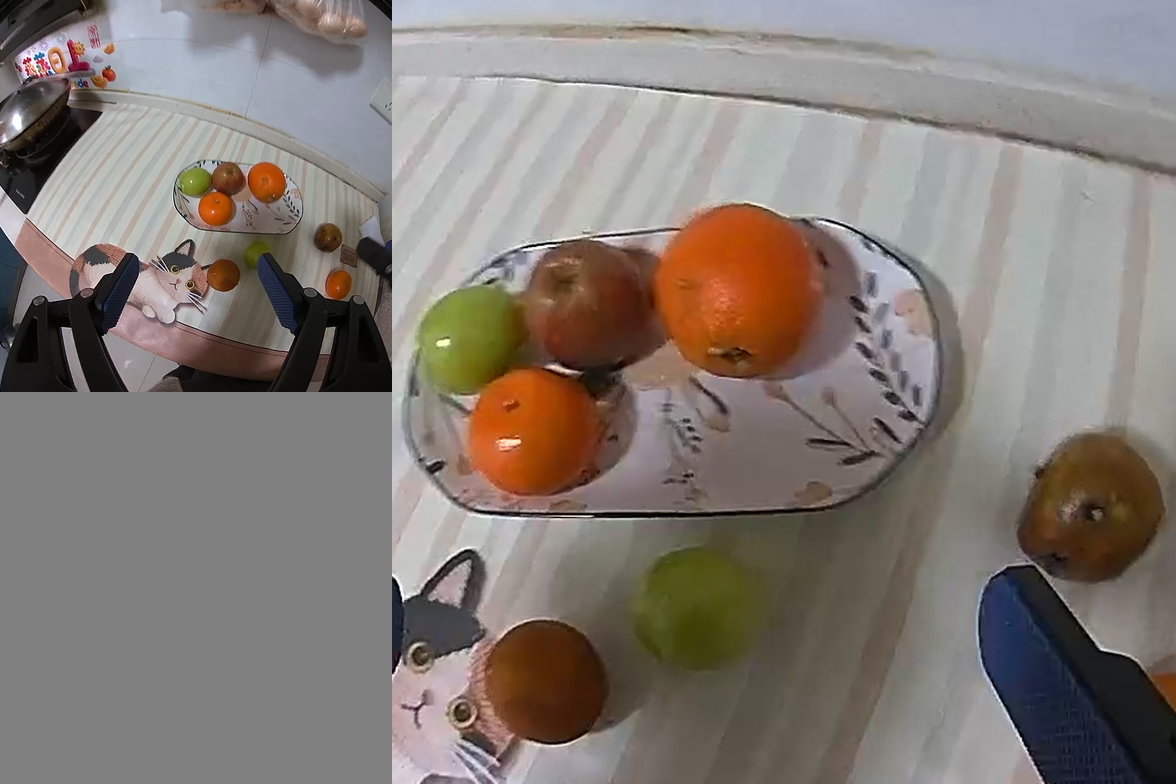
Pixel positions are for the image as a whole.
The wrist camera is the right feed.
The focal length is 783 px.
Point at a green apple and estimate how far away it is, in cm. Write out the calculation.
Position in the image: (701, 607)
Edge pixels: (631, 609), (763, 609)
Apparent size = 763 − 631 = 132 px
Real size ≈ 5.4 cm
Depth = focal length × real size ÷ apparent size = 783 × 5.4 ÷ 132 = 32.0 cm
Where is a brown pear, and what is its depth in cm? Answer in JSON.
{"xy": [1092, 508], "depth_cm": 26.9}
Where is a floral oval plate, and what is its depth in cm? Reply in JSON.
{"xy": [871, 373], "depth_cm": 37.2}
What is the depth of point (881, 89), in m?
0.44
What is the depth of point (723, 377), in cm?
36.2
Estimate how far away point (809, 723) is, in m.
0.31
